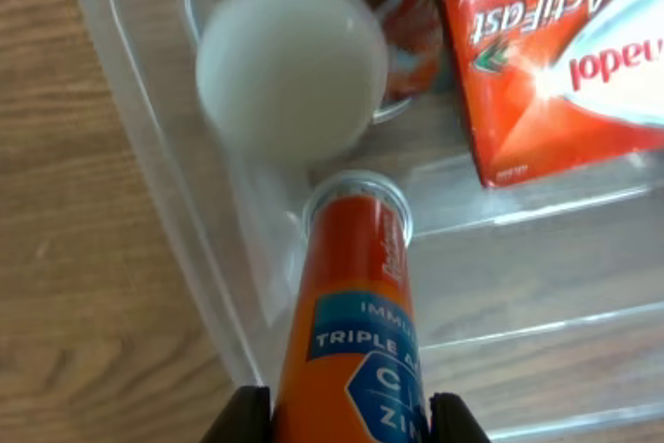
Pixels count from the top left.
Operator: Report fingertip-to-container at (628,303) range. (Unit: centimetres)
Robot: 18
